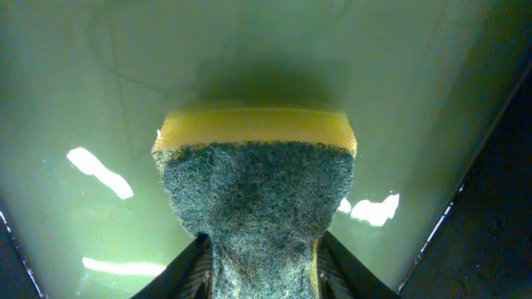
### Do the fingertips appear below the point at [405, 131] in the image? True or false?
True

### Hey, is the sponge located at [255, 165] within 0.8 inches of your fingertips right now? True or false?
False

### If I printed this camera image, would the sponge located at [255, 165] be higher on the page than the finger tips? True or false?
True

